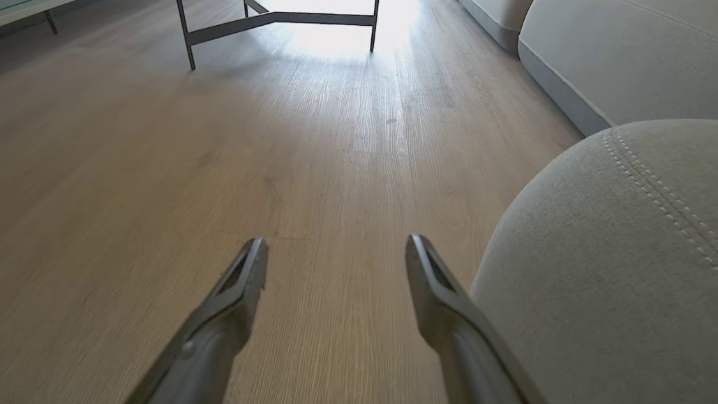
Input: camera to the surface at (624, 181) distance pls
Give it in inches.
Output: 8.6 in
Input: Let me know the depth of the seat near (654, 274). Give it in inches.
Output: 7.1 in
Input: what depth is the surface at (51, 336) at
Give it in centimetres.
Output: 42.2 cm
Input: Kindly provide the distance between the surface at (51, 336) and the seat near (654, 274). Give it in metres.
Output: 0.623 m
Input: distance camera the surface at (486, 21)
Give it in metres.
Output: 1.519 m
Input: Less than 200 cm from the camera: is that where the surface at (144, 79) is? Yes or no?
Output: Yes
